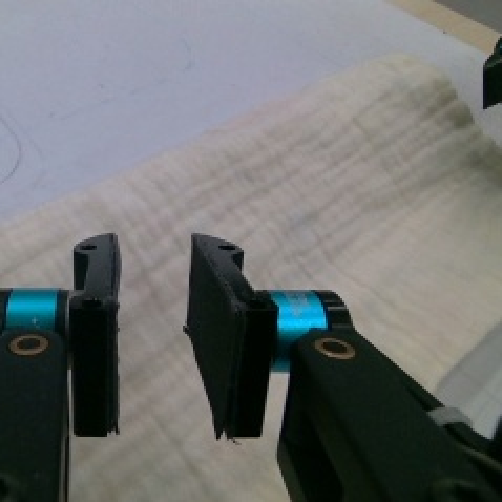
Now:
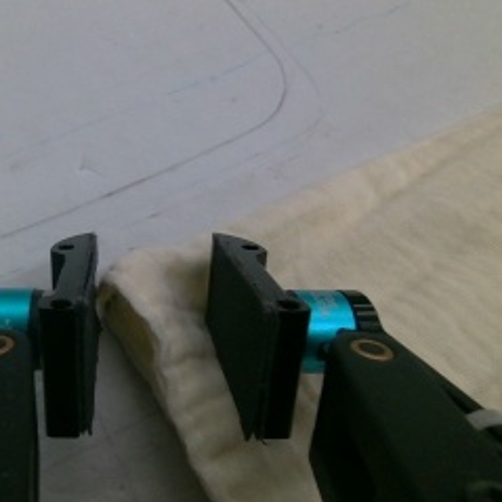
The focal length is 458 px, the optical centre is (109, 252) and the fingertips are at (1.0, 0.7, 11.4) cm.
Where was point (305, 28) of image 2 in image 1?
[40, 116]
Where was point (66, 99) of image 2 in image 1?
out of view
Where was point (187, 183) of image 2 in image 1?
out of view
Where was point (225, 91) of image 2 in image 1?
out of view
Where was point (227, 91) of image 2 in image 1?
out of view
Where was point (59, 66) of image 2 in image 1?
out of view
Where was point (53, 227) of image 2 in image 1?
out of view
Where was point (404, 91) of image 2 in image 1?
[103, 154]
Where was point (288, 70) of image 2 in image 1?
[23, 146]
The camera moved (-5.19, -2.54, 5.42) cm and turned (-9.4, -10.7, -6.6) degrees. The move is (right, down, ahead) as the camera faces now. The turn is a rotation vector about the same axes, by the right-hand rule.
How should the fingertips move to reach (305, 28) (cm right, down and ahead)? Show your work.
Same point in image 1: (40, 116)
Lens distortion: small
Corrected for the turn = (40, 116) rotated by (9.4, 10.7, 6.6) degrees = (146, 28)
Shift in x = 146 - 305 = -159 px
Pixels from centre = 146 - 109 = 37 px
Depth = (focal length × move right - pixels from centre × move ahead) / shift = (458 × (-5.19) - 37 × 5.42) / (-159) = (-2377.02 - 200.54) / (-159) = -2577.56 / (-159) = 16.2 cm
Right of the camera = (x - centre x) × depth / focal length = (305 - 109) × 16.2 / 458 = 6.9 cm
Down from the camera = (y - centre y) × depth / focal length = (28 - 252) × 16.2 / 458 = -7.9 cm
From the fingertips = (right, down, depth) - fingertips = (6.9, -7.9, 16.2) - (1.0, 0.7, 11.4) = (5.9, -8.6, 4.8) cm
If I closed now, would that point be between the fingertips? no
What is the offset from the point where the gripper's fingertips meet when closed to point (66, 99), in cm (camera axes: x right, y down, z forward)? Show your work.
Same point in image 1: out of view, so can't triangulate
Depth ≈ 14.3 cm
Right of the camera = (x - centre x) × depth / focal length = (66 - 109) × 14.3 / 458 = -1.3 cm
Down from the camera = (y - centre y) × depth / focal length = (99 - 252) × 14.3 / 458 = -4.8 cm
From the fingertips = (right, down, depth) - fingertips = (-1.3, -4.8, 14.3) - (1.0, 0.7, 11.4) = (-2.3, -5.5, 2.9) cm
If I closed now, would that point be between the fingertips? no
